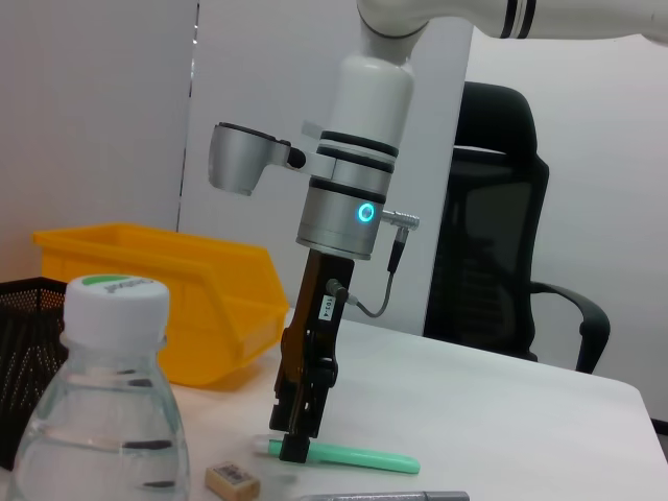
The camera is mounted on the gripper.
What distance is the point at (51, 151) from the camera at, in m? 0.67
Find the distance between the point at (370, 101) and the camera. (Unit: m) 0.42
camera to the point at (643, 328) distance pls
(Unit: m) 2.45
Tell me how far into the scene the point at (127, 97) sits, measured from the camera. (Unit: m) 0.79
I want to know how far the point at (661, 74) is from the point at (458, 256). (Unit: m) 1.11
Find which of the point at (458, 256) and the point at (635, 186) lies farther from the camera. point at (635, 186)
Tell me the distance from the camera to the point at (661, 74). (Unit: m) 2.30
The point at (370, 101) to the point at (127, 97), how far, in m? 0.47
